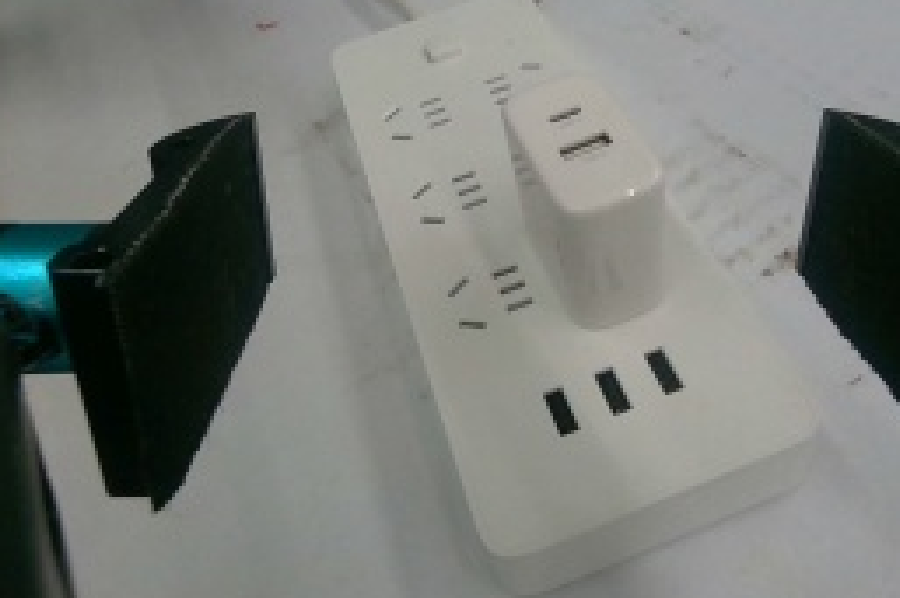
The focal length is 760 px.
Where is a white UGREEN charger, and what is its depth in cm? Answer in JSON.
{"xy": [586, 166], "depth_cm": 17.6}
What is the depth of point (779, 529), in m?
0.189
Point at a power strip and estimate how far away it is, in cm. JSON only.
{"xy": [628, 428], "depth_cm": 18.2}
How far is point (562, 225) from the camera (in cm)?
17.5
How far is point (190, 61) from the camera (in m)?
0.380
